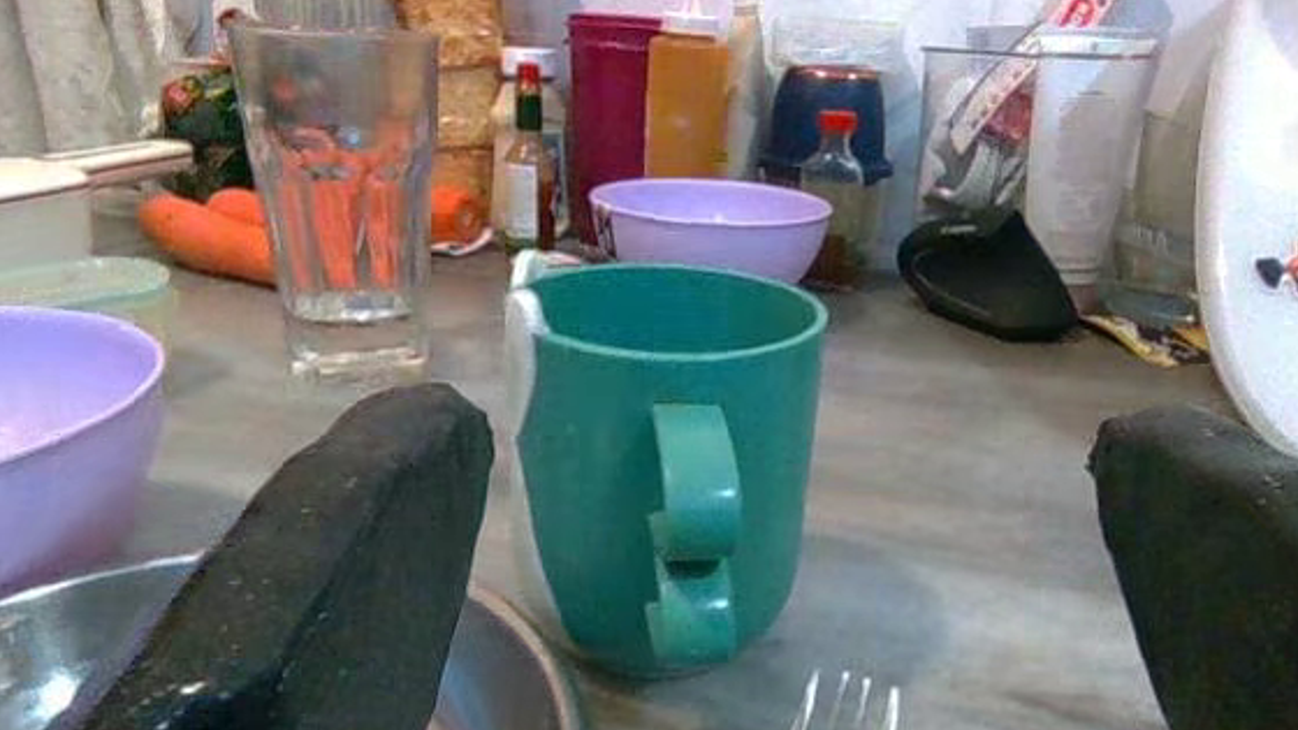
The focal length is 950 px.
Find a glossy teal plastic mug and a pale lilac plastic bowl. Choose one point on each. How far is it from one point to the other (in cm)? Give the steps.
Glossy teal plastic mug: pixel (664, 385), depth ≈ 19.9 cm
Pale lilac plastic bowl: pixel (70, 376), depth ≈ 28.6 cm
Gap across the image ≈ 18.7 cm
Depth gap = 28.6 - 19.9 = 8.7 cm
Total distance = √(gap across the image² + depth gap²) = √(18.7² + 8.7²) = 20.6 cm
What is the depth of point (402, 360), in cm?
42.5
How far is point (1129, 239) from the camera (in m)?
0.575
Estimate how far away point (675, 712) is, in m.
0.229
